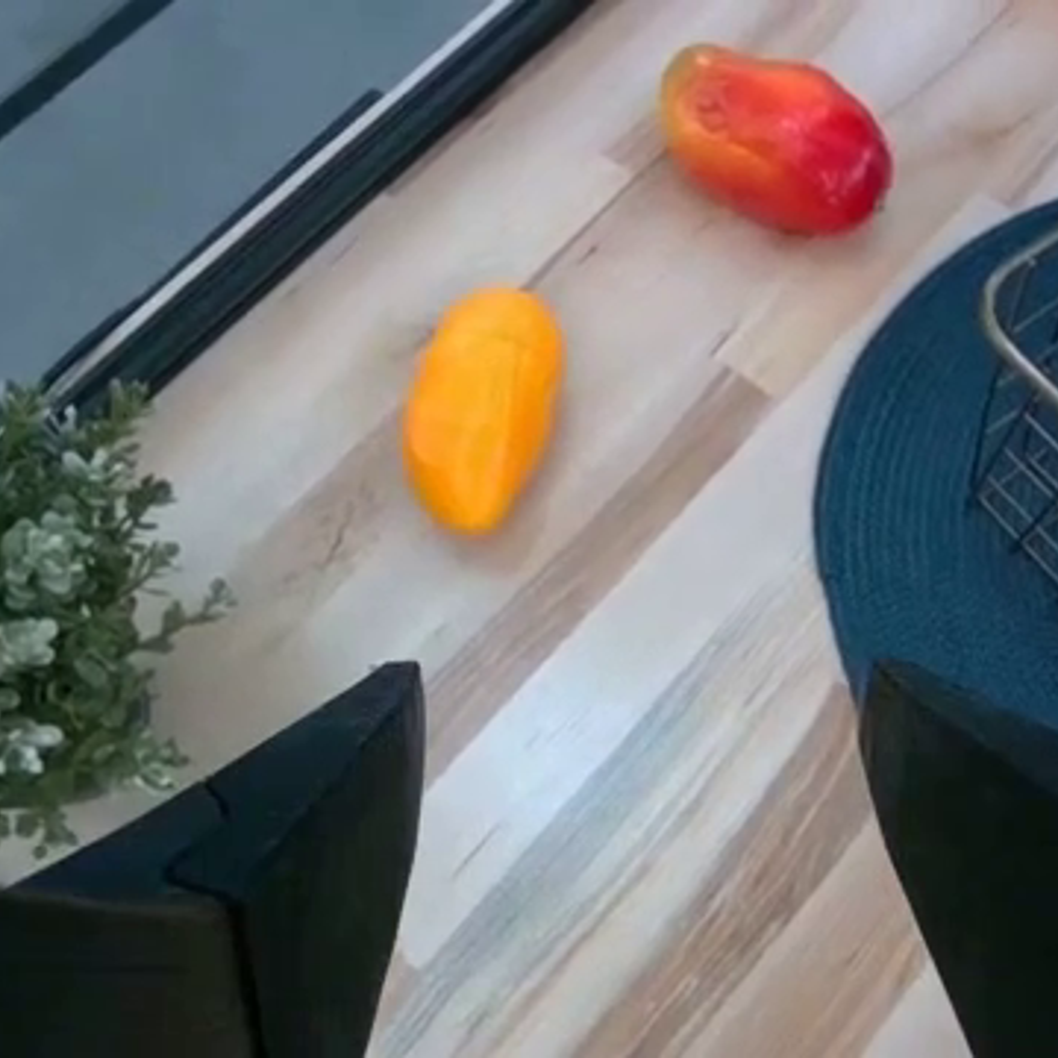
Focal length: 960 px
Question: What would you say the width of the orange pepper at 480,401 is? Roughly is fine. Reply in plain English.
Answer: To grasp the orange pepper at 480,401, the gripper must open about 2 inches.

